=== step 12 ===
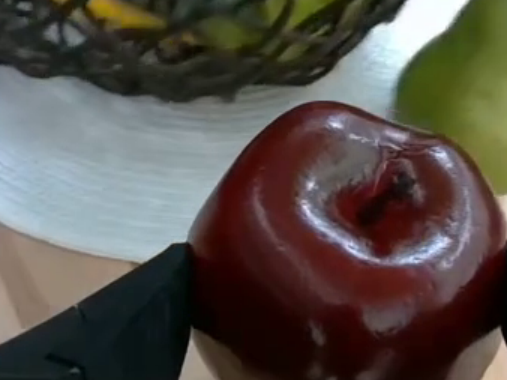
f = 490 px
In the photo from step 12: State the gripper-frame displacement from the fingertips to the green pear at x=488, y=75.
5.8 centimetres right, 3.0 centimetres up and 9.7 centimetres forward
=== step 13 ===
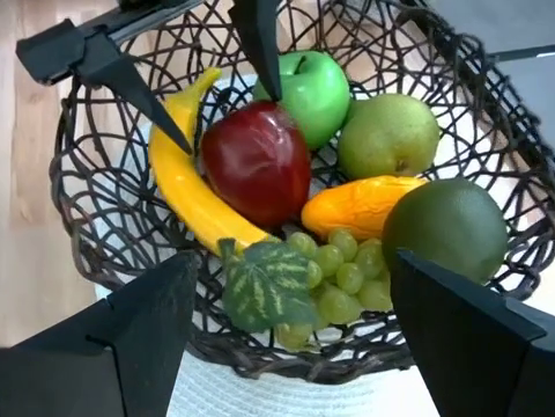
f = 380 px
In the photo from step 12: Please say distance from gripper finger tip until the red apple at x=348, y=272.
2.6 centimetres
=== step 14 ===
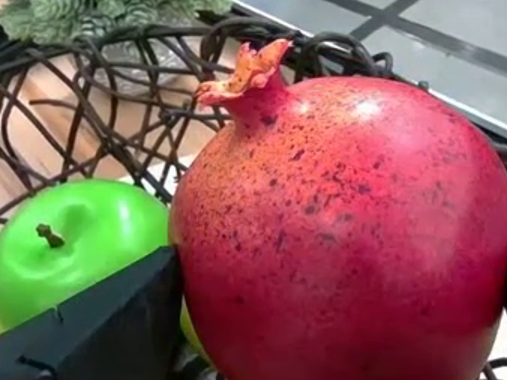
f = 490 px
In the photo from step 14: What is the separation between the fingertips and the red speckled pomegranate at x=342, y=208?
2.9 centimetres
